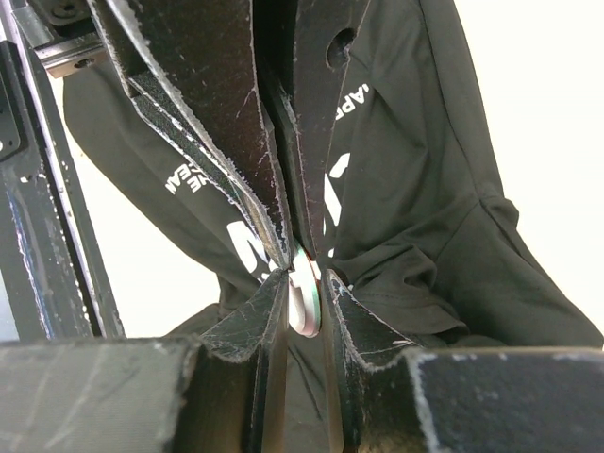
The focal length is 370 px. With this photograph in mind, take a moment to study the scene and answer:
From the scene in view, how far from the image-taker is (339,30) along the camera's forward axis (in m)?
0.077

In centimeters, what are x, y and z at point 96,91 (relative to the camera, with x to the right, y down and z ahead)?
(-21.7, -14.4, 37.4)

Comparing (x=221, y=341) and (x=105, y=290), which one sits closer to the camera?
(x=221, y=341)

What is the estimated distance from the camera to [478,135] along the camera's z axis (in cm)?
26.9

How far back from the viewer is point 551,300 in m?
0.253

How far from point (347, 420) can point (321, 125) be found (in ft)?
0.225

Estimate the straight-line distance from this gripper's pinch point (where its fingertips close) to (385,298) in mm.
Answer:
97

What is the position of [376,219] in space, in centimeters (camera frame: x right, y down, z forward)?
(5.4, -1.1, 30.2)

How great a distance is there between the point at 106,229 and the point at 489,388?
0.447m

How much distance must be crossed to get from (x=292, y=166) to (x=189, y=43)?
4.6cm

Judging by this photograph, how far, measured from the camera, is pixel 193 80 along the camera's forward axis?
0.221ft

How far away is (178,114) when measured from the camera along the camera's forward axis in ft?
0.347

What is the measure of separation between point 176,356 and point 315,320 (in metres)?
0.101

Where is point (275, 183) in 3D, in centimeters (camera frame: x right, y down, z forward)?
(-0.9, -1.3, 10.2)

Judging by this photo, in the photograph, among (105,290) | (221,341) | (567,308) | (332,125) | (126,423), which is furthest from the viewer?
(105,290)

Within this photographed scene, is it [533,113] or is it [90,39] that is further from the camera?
[533,113]

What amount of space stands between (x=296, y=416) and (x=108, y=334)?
23.5 centimetres

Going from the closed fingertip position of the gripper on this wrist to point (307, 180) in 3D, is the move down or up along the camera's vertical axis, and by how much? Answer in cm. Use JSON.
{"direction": "up", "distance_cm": 3.3}

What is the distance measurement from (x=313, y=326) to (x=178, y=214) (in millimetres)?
269

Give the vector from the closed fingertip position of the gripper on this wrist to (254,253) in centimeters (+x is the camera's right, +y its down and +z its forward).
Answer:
(-4.5, 0.0, 16.0)

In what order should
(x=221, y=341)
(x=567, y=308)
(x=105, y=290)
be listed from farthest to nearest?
1. (x=105, y=290)
2. (x=567, y=308)
3. (x=221, y=341)

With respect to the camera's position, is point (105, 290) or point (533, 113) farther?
point (105, 290)

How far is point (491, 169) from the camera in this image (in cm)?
27.1

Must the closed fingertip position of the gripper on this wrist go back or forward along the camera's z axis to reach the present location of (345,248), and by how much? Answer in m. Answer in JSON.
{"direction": "forward", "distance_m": 0.165}

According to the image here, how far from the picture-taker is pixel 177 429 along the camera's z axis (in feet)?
0.105

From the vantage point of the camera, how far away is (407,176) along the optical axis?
0.290 meters

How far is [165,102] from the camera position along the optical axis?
0.105 m
